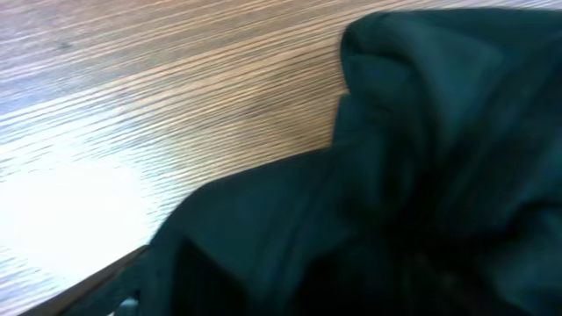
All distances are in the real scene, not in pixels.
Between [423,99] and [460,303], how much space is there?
0.380 feet

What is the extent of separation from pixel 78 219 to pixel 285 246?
0.10 meters

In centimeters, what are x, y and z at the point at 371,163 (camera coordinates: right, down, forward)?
(4.6, 0.3, 14.6)

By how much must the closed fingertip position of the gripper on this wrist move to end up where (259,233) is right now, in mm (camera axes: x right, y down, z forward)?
(-9, 1, 38)

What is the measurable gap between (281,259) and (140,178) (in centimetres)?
7.9

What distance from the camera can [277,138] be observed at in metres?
0.15

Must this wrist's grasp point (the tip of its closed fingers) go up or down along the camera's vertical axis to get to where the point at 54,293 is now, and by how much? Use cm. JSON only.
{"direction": "down", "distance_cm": 2.8}

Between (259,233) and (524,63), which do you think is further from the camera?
(524,63)

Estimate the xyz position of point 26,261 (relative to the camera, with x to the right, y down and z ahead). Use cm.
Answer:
(-11.7, 4.7, 12.9)

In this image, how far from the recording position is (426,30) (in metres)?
0.16

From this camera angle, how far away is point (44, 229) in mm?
132

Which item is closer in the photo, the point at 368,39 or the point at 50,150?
the point at 50,150

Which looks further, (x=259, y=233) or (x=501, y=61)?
(x=501, y=61)

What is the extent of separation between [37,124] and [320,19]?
156mm

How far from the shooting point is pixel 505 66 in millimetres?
157

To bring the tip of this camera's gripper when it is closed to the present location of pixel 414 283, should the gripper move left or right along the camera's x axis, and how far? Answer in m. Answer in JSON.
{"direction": "right", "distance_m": 0.041}

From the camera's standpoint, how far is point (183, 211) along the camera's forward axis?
0.448 feet

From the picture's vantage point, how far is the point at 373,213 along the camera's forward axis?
14.3 centimetres

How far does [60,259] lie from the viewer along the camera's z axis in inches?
5.16

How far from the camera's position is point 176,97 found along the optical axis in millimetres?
147

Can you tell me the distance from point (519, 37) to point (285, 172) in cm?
15.7

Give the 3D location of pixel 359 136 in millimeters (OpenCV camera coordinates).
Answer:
(42, -12, 152)

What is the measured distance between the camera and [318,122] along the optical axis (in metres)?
0.16

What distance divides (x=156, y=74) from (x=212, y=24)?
0.04 meters

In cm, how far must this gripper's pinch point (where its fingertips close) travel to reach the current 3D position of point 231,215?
4.7
